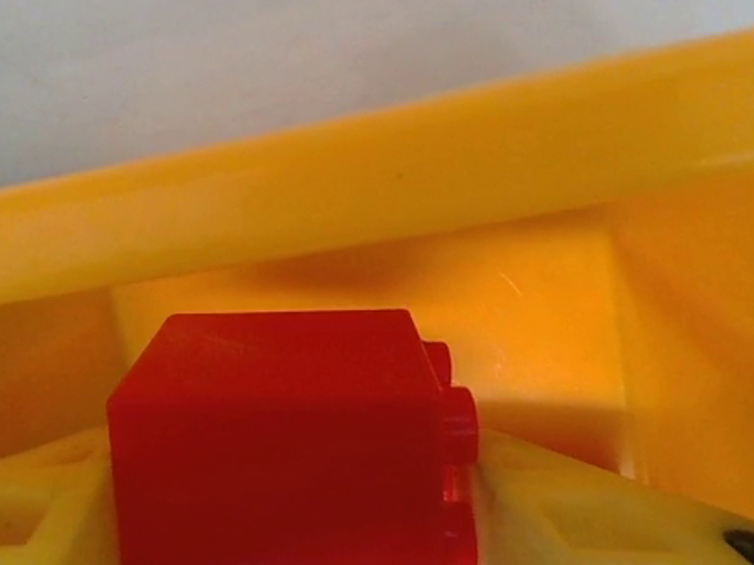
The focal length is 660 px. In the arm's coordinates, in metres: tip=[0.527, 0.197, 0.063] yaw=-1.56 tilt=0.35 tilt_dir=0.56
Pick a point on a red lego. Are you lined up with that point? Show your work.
Red lego: at (280, 458)
Where the gripper would land: (302, 458)
Error right in the picture ~ 0.001 m
Error up in the picture ~ 0.010 m
Picture right, in the arm's axes = (cos(yaw), sin(yaw)) = (cos(-1.56), sin(-1.56)) = (0.011, -1.000)
Picture up, in the arm's axes = (-sin(yaw), cos(yaw)) = (1.000, 0.011)
Move = error right * picture right + error up * picture up = 0.001 * (0.011, -1.000) + 0.010 * (1.000, 0.011) = (0.010, -0.001) m
Goal = tip + move = (0.527, 0.197) + (0.010, -0.001) = (0.537, 0.196) m
Length of the move = sqrt(0.010**2 + (-0.001)**2) = 0.010 m
Lined up (within 0.02 m)? 0.010 < 0.02, so yes
